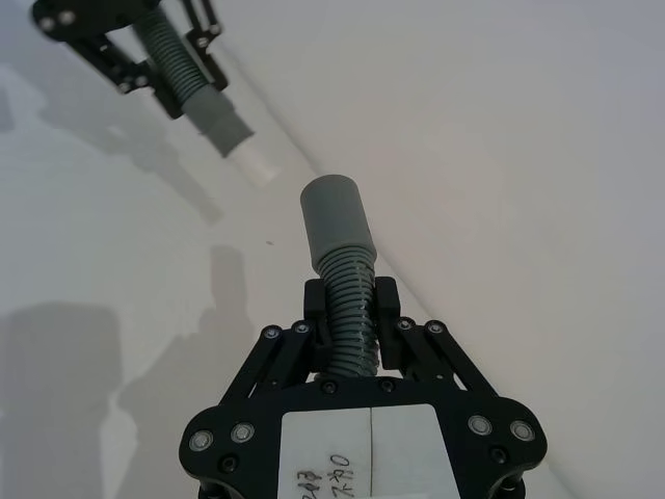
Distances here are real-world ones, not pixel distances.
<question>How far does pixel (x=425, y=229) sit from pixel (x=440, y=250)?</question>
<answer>The actual distance between pixel (x=440, y=250) and pixel (x=425, y=229) is close to 1.0 in.</answer>
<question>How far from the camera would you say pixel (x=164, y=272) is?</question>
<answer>The estimated depth of pixel (x=164, y=272) from the camera is 10.6 in.</answer>
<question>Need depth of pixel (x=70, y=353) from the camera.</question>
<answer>The scene depth at pixel (x=70, y=353) is 8.5 in.</answer>
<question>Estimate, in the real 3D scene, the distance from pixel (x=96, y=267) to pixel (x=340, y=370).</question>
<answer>In the real scene, pixel (x=96, y=267) and pixel (x=340, y=370) are separated by 7.2 in, point to point.</answer>
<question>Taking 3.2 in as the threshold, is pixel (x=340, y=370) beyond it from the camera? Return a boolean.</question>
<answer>True</answer>
